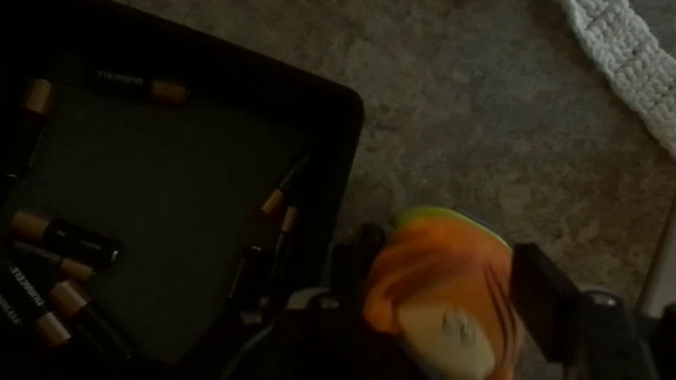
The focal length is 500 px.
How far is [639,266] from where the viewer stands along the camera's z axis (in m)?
0.308

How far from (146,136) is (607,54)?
273mm

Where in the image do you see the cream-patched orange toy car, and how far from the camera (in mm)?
(446, 285), 154 mm

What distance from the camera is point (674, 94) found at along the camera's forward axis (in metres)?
0.315

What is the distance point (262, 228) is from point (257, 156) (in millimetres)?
39

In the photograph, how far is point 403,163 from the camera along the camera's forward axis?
28.9 cm

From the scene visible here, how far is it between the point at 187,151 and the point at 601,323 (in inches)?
8.45

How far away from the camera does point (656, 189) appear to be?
315mm

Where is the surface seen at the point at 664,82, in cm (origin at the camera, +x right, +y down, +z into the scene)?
(20.5, -6.8, 31.5)

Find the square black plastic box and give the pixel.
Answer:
(178, 190)

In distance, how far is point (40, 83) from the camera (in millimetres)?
247

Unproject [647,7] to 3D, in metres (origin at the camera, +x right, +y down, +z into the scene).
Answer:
(0.199, -0.117, 0.323)

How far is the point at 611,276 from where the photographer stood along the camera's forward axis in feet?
0.998

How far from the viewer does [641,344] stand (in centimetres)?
9.7

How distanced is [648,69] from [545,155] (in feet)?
0.288

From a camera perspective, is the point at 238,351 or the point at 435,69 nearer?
the point at 238,351

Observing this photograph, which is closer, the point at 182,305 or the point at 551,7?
the point at 182,305

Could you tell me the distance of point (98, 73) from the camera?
253 millimetres

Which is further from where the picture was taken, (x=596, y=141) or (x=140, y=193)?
(x=596, y=141)
